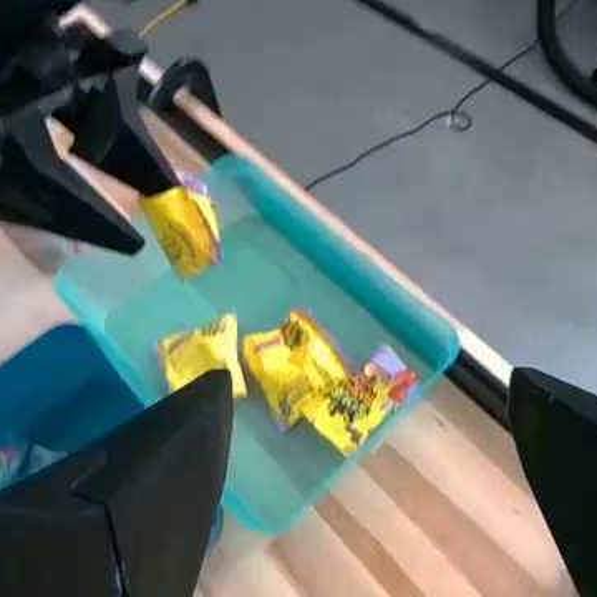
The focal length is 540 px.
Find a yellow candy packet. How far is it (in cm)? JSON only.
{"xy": [181, 228], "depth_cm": 29.4}
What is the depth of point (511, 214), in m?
1.577
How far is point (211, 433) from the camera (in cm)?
9.0
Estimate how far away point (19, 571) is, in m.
0.044
